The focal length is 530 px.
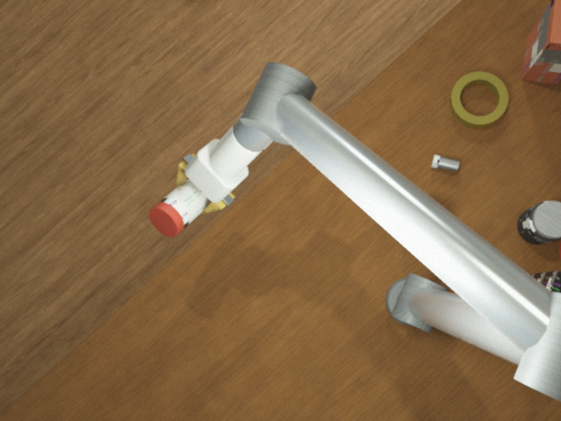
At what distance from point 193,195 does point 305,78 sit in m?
0.28

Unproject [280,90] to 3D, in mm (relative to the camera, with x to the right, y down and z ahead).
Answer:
(1, -136, 606)

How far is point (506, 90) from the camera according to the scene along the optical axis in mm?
1036

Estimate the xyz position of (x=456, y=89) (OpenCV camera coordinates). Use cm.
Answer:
(35.0, -24.0, 105.1)

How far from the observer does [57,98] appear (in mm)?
2005

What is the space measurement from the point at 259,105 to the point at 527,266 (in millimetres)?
673

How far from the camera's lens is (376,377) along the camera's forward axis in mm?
1013

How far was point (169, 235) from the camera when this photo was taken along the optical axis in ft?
2.64

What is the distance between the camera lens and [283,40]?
1.91 metres

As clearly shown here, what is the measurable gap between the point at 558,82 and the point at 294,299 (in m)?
0.68

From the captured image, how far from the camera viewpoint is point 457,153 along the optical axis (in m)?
1.05

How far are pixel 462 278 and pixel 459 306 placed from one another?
180mm

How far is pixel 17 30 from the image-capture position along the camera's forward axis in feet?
6.80

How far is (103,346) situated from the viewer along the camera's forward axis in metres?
1.10

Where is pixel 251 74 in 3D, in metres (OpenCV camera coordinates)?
(-0.102, -0.484, 1.910)

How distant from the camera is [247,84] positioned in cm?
190.7
